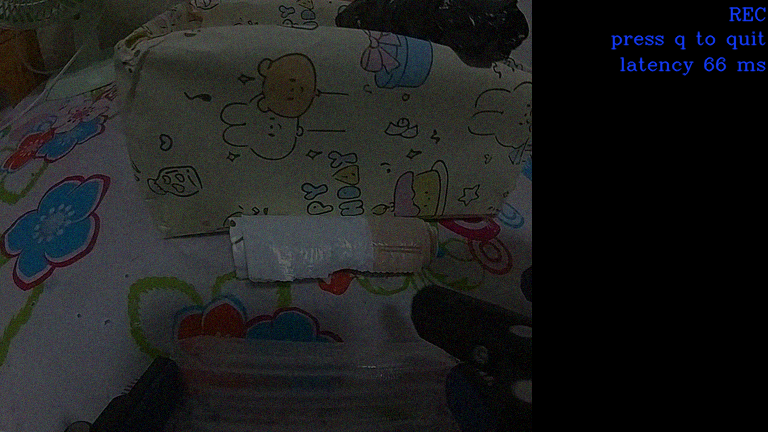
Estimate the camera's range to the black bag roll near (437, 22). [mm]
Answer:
102 mm
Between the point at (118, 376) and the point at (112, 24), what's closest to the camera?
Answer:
the point at (118, 376)
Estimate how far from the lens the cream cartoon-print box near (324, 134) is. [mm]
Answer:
123 mm
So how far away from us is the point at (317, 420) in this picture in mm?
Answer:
99 mm
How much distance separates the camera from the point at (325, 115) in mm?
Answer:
116 mm
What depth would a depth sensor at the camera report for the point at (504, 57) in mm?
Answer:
102 mm
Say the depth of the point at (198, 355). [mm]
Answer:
115 mm
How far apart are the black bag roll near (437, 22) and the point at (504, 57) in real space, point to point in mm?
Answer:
34 mm
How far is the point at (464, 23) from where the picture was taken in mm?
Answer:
93 mm
